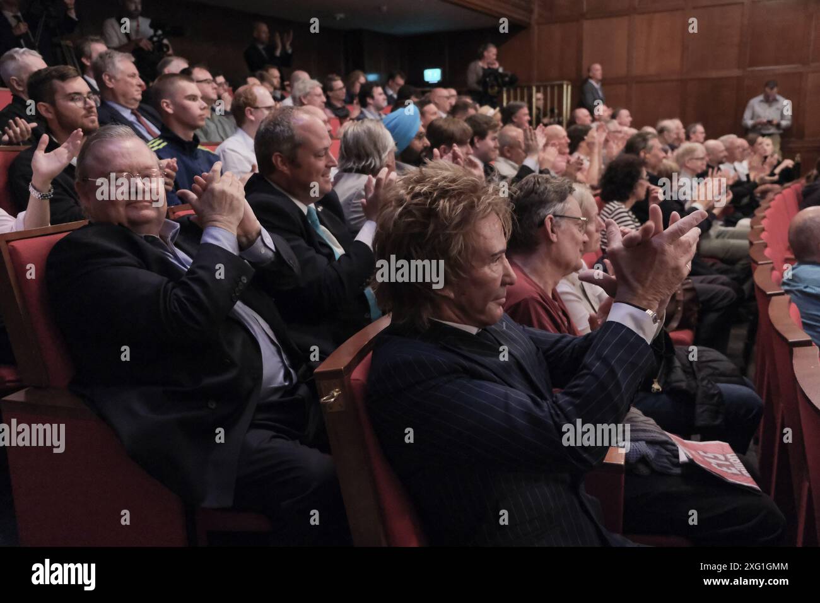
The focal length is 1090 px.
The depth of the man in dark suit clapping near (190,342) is 216.8 cm.
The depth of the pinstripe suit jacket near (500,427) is 180.3 cm.
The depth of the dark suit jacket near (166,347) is 215.0 cm.
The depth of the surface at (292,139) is 265.7 cm.
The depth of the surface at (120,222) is 221.9 cm.
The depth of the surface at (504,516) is 183.4 cm.
